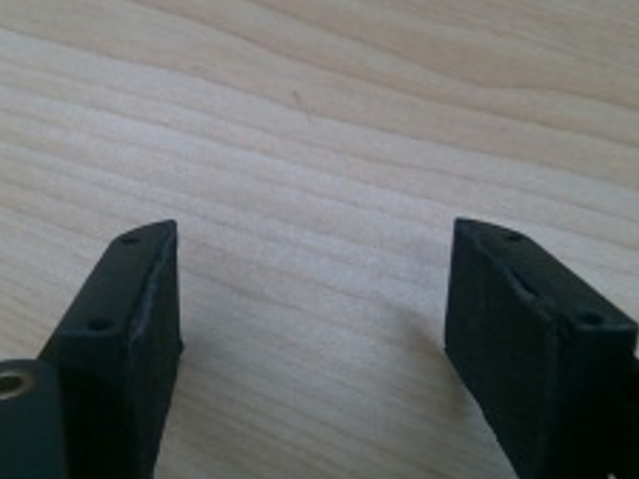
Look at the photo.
Question: ok so the spot at (352, 343) and the spot at (526, 400), which one is further away from the camera in this shot
Answer: spot at (352, 343)

Question: Under 3.5 cm from the camera, the spot at (626, 446)?
Answer: No

Question: What depth does the camera see the spot at (440, 212) at, in cm?
Answer: 12.9

Question: From the camera, how far is the spot at (203, 315), in cm?
Answer: 11.3

Question: From the camera, how far is the spot at (326, 155), in cm?
Answer: 13.2

